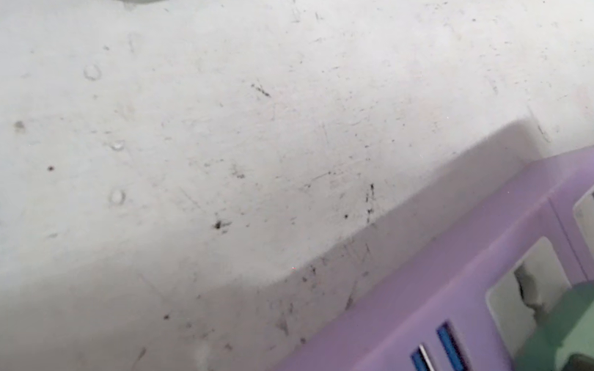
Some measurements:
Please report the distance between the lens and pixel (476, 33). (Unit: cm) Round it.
Its depth is about 20 cm.
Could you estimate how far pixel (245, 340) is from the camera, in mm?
Pixel (245, 340) sits about 121 mm away.
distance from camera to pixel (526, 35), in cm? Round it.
Roughly 21 cm from the viewpoint.
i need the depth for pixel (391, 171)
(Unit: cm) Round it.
It's roughly 16 cm from the lens.
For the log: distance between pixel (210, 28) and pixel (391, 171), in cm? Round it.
Estimated: 7 cm.
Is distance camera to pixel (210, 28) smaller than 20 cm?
yes
